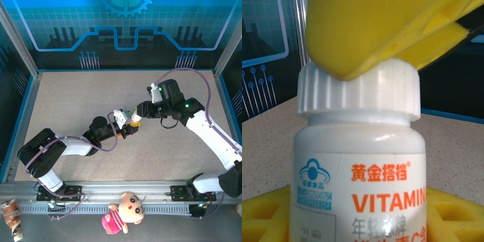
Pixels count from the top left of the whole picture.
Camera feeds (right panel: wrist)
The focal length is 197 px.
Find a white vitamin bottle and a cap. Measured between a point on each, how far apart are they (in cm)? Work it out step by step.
White vitamin bottle: pixel (359, 202), depth ≈ 4.6 cm
Cap: pixel (359, 96), depth ≈ 4.9 cm
Offset in the image plane ≈ 2.5 cm
Depth offset = 4.9 − 4.6 = 0.3 cm
Total distance = √(offset in the image plane² + depth offset²) = √(2.5² + 0.3²) = 2.5 cm
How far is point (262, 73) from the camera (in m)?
0.61
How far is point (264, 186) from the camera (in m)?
0.34
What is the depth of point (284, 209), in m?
0.07
